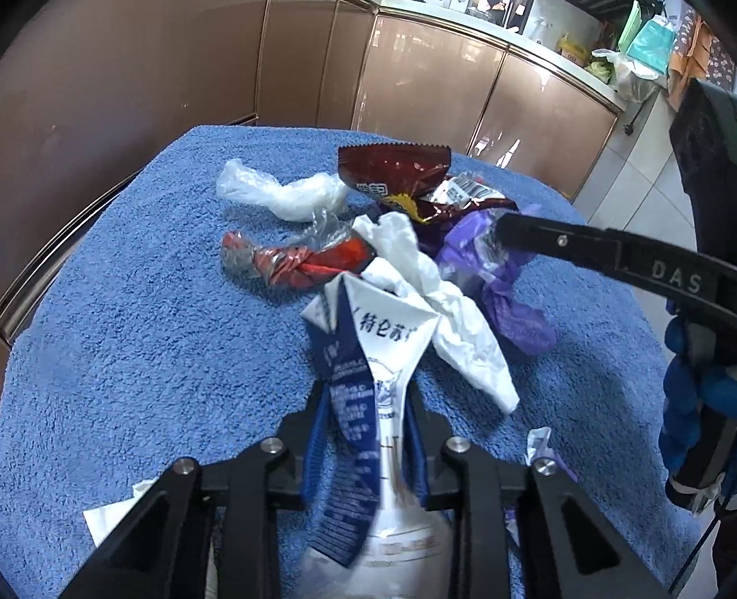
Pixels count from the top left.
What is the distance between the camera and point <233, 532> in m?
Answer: 0.043 metres.
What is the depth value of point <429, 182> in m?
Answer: 0.160 metres.
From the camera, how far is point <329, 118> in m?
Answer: 0.809 metres.
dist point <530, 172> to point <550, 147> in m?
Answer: 0.129 metres.
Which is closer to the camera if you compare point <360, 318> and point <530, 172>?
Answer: Point <360, 318>.
